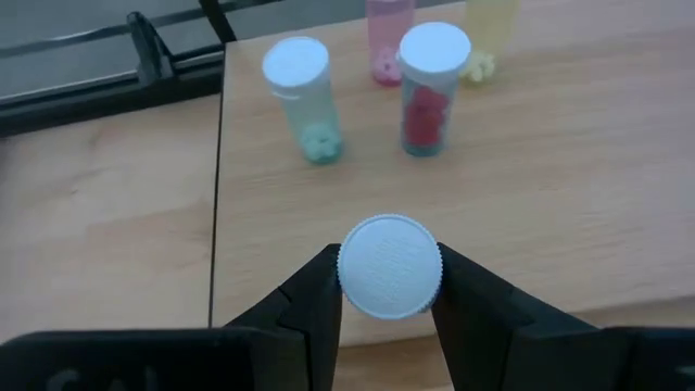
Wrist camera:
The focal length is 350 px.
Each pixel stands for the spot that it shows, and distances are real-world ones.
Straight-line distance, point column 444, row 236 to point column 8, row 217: 0.302m.
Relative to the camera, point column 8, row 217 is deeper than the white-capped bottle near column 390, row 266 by 0.160m.
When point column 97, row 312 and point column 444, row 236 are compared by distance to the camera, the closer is point column 444, row 236.
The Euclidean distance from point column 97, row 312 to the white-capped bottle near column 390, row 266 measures 0.214m.
